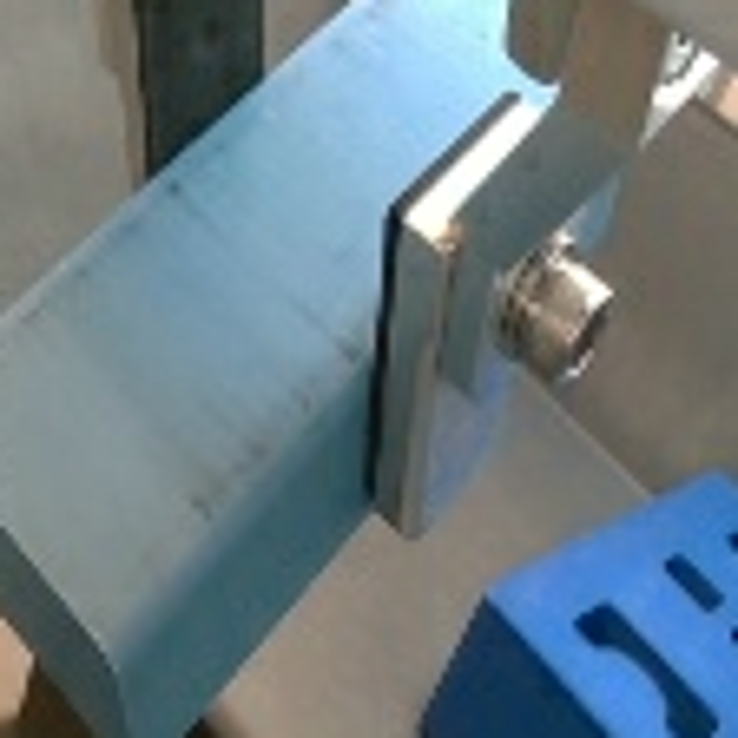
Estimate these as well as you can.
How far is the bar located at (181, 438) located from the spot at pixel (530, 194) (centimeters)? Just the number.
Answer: 4.2
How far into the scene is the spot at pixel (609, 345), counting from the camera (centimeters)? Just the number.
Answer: 62.3
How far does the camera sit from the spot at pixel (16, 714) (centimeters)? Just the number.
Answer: 27.1
